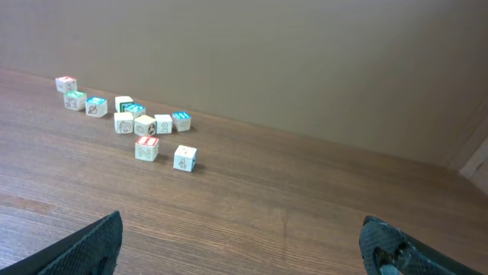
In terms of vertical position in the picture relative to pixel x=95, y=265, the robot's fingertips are further up.
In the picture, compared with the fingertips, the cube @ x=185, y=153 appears higher.
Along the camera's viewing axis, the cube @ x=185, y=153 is 398 mm out.
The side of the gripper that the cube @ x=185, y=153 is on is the left.
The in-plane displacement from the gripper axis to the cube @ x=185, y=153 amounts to 92 mm to the left and 119 mm down.
